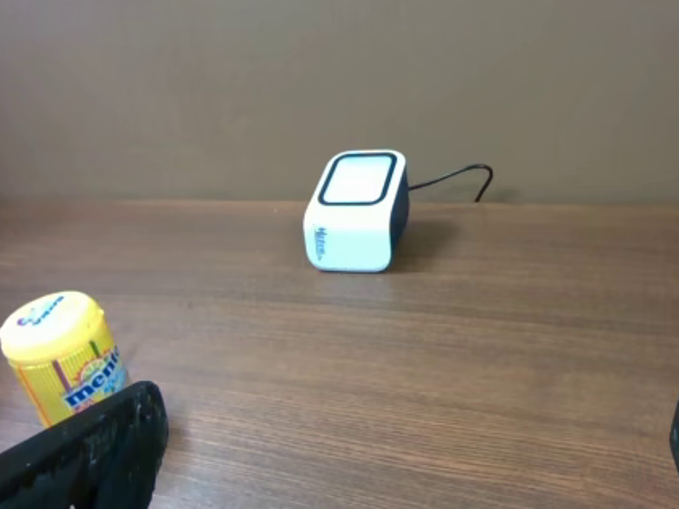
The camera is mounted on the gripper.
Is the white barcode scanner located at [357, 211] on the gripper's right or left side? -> left
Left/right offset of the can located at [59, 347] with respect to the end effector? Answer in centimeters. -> 22.2 left
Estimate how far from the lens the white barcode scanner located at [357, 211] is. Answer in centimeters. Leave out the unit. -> 50.9
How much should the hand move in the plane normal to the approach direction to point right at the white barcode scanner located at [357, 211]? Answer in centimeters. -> 6.3 left / 13.6 down
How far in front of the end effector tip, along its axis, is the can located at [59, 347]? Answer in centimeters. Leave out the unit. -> 18.3
